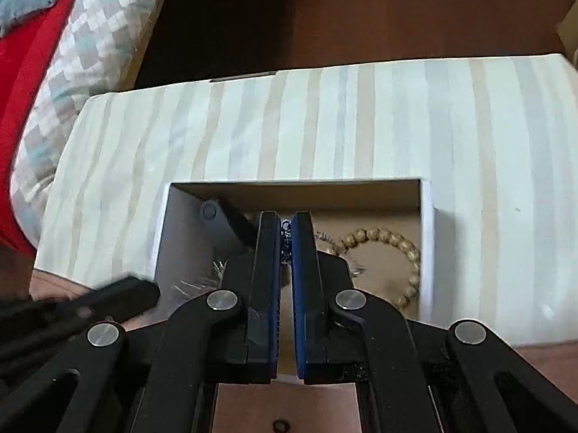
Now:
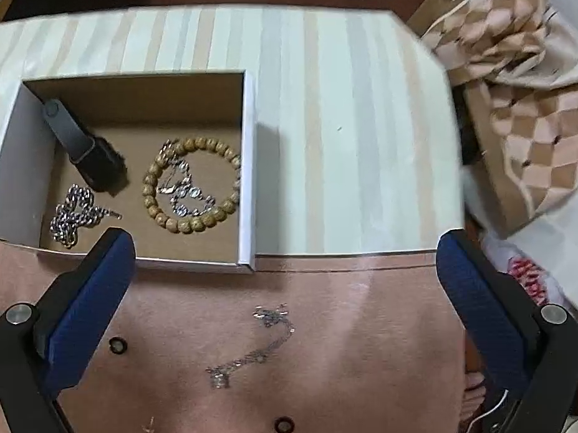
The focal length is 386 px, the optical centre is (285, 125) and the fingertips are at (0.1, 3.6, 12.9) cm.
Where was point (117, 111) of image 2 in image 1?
[280, 203]
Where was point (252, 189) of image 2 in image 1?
[431, 289]
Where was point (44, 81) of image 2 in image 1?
[199, 183]
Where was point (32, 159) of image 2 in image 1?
[190, 257]
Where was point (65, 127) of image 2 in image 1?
[222, 232]
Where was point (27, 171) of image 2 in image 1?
[186, 270]
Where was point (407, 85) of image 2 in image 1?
out of view
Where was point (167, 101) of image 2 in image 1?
[335, 195]
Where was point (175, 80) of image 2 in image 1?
[344, 185]
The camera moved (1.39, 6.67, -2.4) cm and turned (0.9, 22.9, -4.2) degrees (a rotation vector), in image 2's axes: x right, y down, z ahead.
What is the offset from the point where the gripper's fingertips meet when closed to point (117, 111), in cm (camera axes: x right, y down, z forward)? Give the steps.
Match in image 1: (280, 203)
Lens distortion: significant, but it mostly cancels in the depth
Without the rotation = (280, 203) rotated by (-0.9, -22.9, 4.2) degrees = (109, 210)
Parallax in y = 210 - 111 = 99 px
Pixels from centre = 210 - 125 = 85 px
Depth = (focal length * move down - pixels from centre * move ahead) / parallax = (386 * 6.67 - 85 * (-2.4)) / 99 = (2574.62 - (-204)) / 99 = 2778.62 / 99 = 28.1 cm
Right of the camera: about -13.1 cm
Down from the camera: about -1.1 cm
Offset = (right, down, depth) - fingertips = (-13.1, -1.1, 28.1) - (0.1, 3.6, 12.9) = (-13.2, -4.7, 15.2) cm
Between the fingers? no
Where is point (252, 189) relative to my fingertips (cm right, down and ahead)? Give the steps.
Match in image 1: (431, 289)
Lens distortion: too large to triangulate
Estimated depth: about 20.9 cm
Right of the camera = (x - centre x) * depth / focal length = (252 - 285) * 20.9 / 386 = -1.8 cm
Down from the camera = (y - centre y) * depth / focal length = (189 - 125) * 20.9 / 386 = 3.5 cm
Offset = (right, down, depth) - fingertips = (-1.8, 3.5, 20.9) - (0.1, 3.6, 12.9) = (-1.9, -0.1, 8.0) cm
Between the fingers? no
